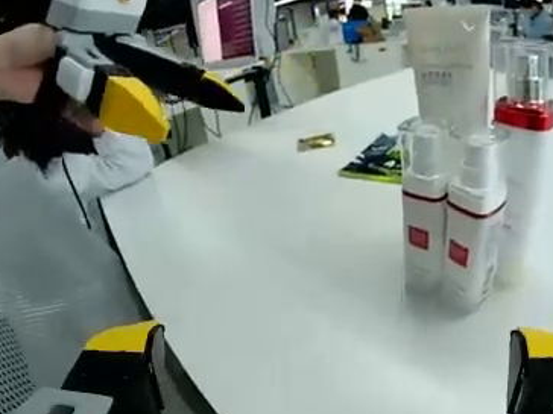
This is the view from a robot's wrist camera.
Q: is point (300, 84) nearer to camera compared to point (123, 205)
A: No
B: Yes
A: A
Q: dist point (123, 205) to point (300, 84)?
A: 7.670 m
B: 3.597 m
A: B
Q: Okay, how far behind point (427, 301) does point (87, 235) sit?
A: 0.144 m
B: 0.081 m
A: A
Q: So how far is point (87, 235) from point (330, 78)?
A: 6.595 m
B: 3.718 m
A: B
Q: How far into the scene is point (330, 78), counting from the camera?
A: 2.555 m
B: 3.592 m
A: B
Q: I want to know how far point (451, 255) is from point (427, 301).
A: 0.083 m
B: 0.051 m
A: B
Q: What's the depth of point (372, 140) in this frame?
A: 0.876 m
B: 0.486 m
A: B
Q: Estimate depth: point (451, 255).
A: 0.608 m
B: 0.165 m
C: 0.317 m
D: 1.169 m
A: B
